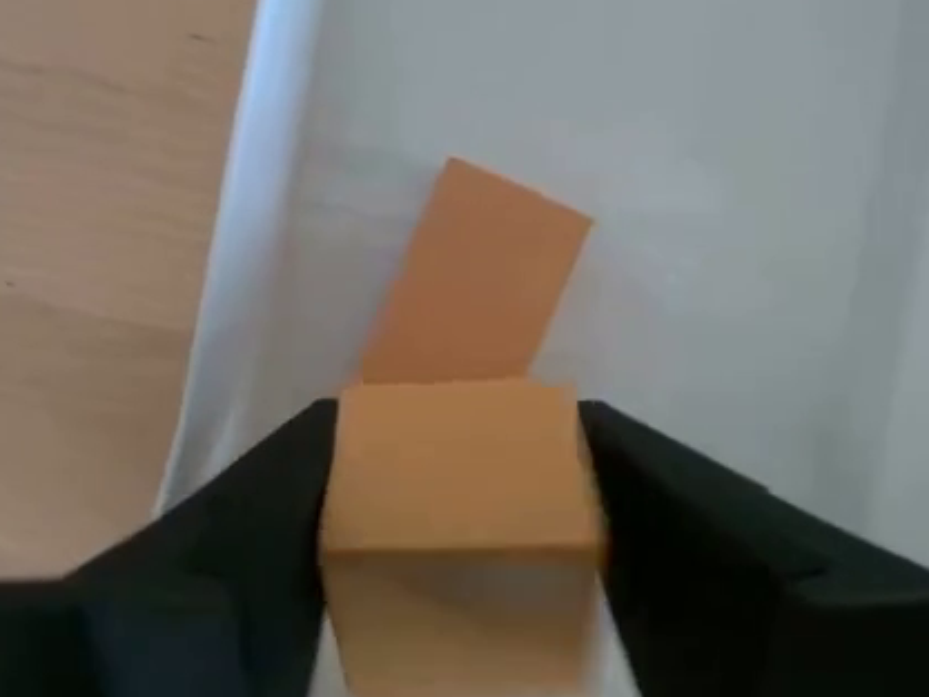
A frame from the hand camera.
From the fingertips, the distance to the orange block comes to 3.2 centimeters.
